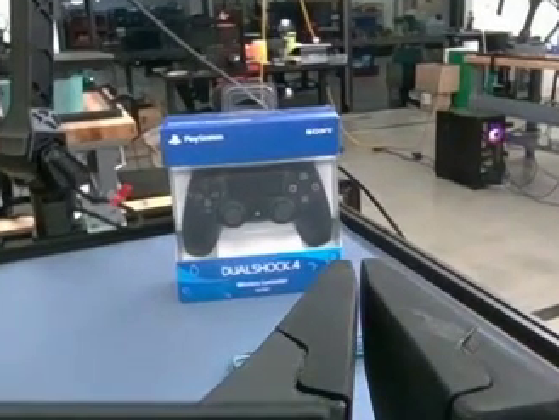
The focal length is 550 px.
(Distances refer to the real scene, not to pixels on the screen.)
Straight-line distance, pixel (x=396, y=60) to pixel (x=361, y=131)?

Straight line: 0.90m.

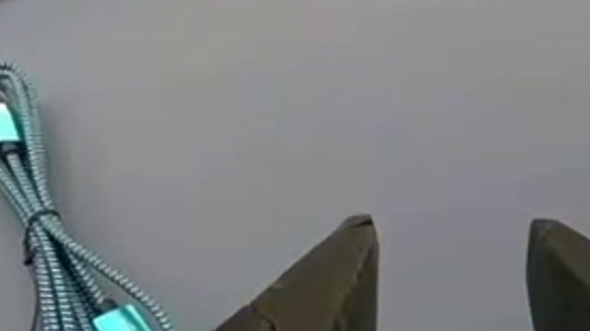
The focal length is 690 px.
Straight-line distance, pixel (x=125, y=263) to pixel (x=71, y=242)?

Straight line: 0.02m.

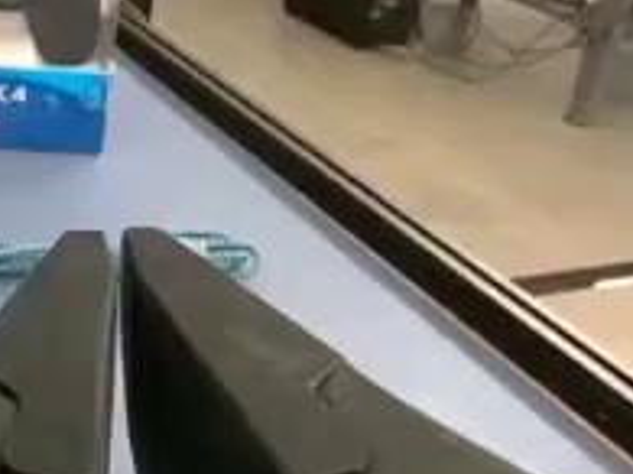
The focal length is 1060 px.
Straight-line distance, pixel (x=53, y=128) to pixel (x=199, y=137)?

Straight line: 0.09m.

